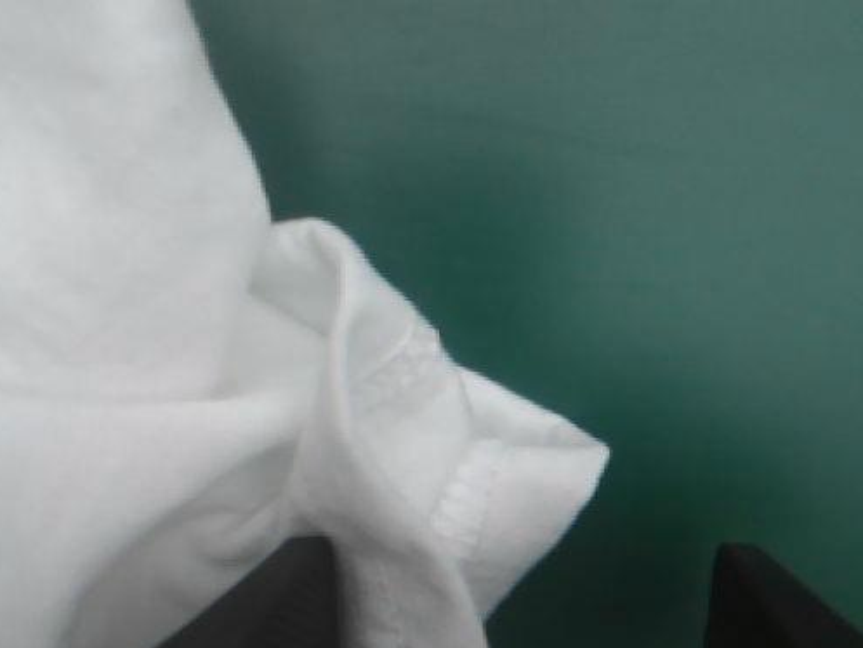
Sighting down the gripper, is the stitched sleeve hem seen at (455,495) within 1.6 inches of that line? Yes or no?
yes
